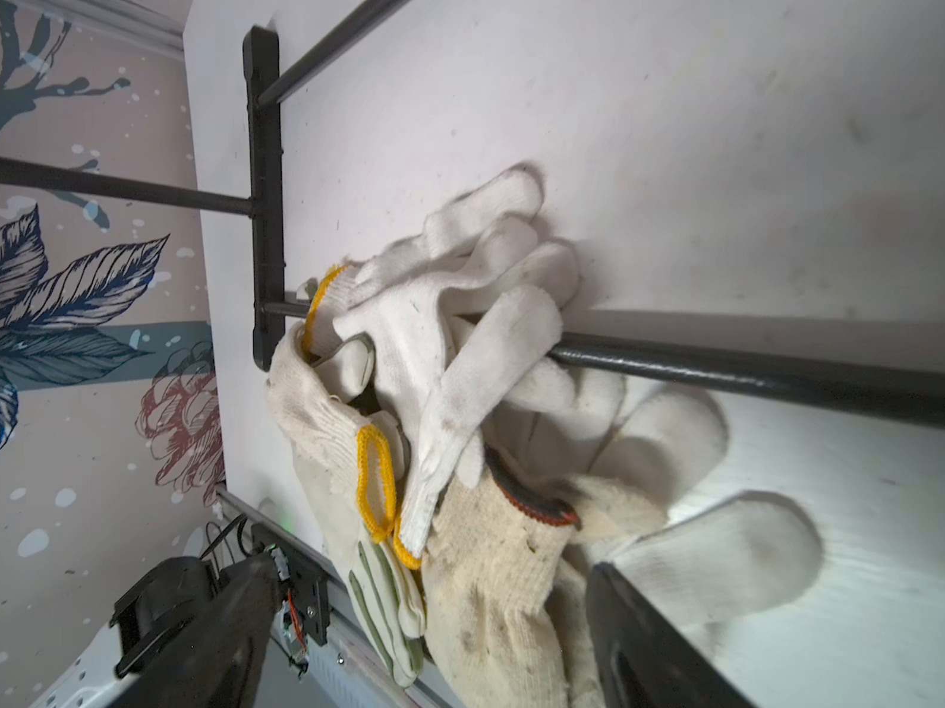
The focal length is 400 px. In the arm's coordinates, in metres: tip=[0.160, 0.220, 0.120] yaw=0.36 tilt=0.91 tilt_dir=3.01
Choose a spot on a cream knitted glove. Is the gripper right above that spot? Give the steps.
Cream knitted glove: at (497, 593)
Going straight down, the gripper lands at: (596, 486)
Error right in the picture ≈ -0.034 m
Error up in the picture ≈ -0.050 m
Picture right, in the arm's axes = (cos(yaw), sin(yaw)) = (cos(0.36), sin(0.36)) = (0.936, 0.352)
Picture up, in the arm's axes = (-sin(yaw), cos(yaw)) = (-0.352, 0.936)
Move = error right × picture right + error up × picture up = -0.034 × (0.936, 0.352) + (-0.050) × (-0.352, 0.936) = (-0.014, -0.059) m
New position = tip + move = (0.160, 0.220) + (-0.014, -0.059) = (0.146, 0.161) m
Length of the move = √((-0.014)² + (-0.059)²) = 0.061 m
Lined up (within 0.02 m)? 0.061 ≥ 0.02, so no
